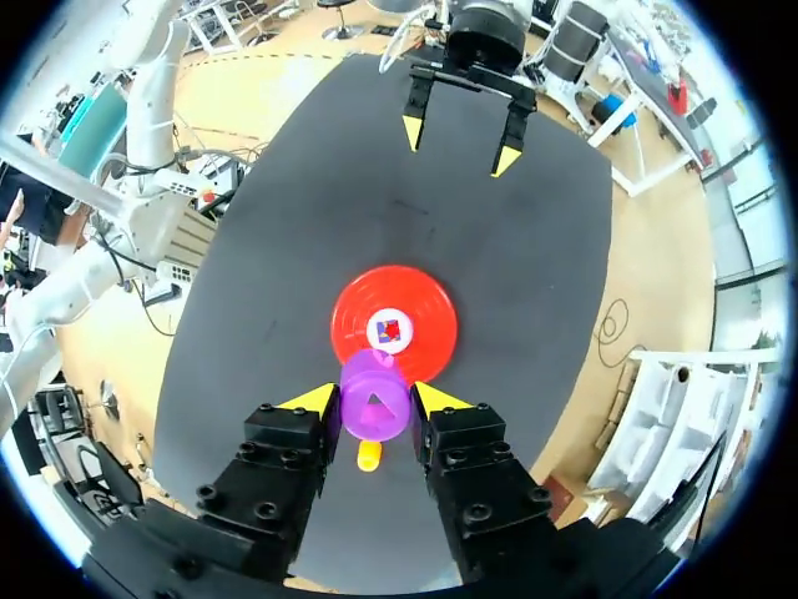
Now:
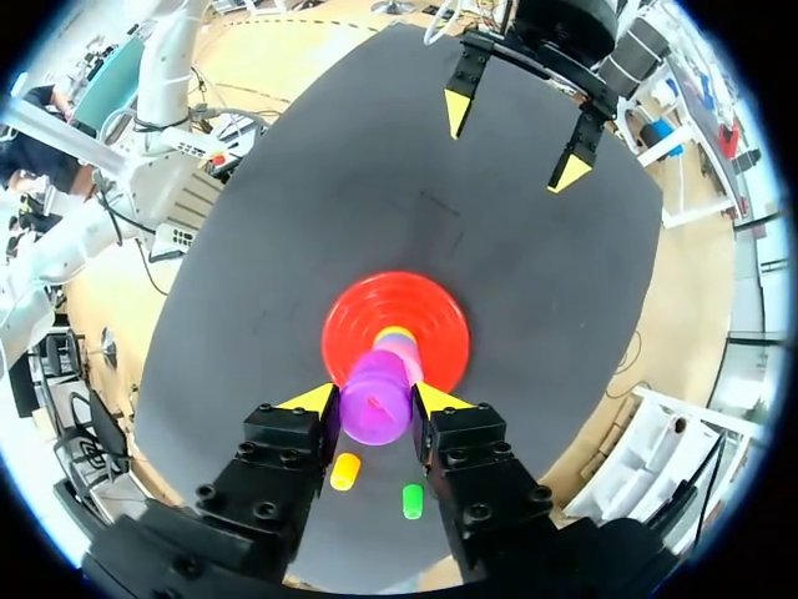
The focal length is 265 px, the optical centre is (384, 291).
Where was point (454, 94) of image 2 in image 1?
[410, 118]
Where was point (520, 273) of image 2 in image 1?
[487, 252]
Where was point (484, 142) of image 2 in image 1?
[440, 150]
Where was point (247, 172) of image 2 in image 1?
[241, 203]
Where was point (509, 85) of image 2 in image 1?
[453, 99]
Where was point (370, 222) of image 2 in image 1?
[355, 231]
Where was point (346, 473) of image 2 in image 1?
[371, 453]
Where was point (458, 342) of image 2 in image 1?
[445, 316]
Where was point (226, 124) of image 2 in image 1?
[202, 165]
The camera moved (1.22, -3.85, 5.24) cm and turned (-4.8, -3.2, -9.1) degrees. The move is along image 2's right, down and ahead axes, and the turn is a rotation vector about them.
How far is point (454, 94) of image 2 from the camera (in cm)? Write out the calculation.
Same point in image 1: (410, 118)
Lens distortion: too large to triangulate
Estimated depth ~ 15.1 cm
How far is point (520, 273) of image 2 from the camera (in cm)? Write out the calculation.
Same point in image 1: (487, 252)
Lens distortion: too large to triangulate
Estimated depth ~ 29.3 cm
